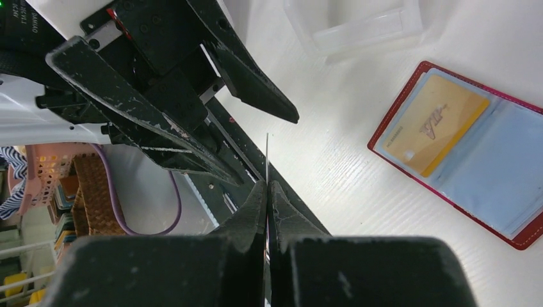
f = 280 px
distance from camera to the gold card near column 445, row 109 in inches? 10.0
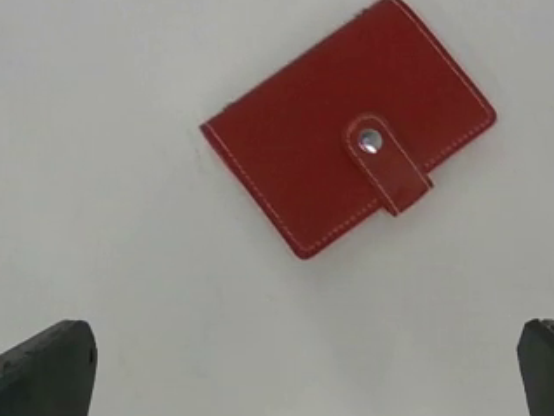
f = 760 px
distance from camera to the wallet near column 333, row 138 in inches? 12.4
